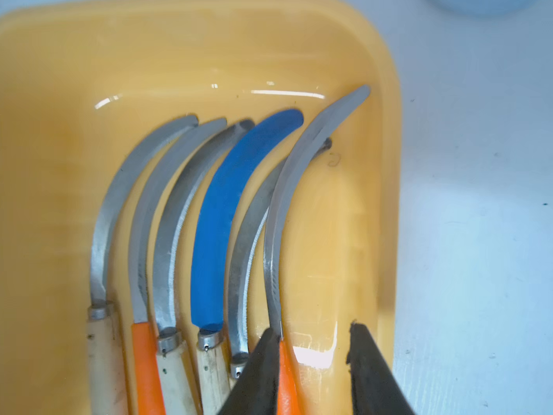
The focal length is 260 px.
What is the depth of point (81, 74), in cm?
17.7
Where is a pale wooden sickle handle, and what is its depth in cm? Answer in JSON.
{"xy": [108, 391], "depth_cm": 19.6}
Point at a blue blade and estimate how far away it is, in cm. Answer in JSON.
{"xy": [272, 130], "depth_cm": 17.4}
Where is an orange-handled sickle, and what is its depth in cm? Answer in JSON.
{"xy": [144, 344], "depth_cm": 19.4}
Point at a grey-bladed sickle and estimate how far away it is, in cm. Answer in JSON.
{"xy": [173, 129], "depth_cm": 18.5}
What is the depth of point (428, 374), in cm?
17.4
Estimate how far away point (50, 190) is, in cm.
18.9
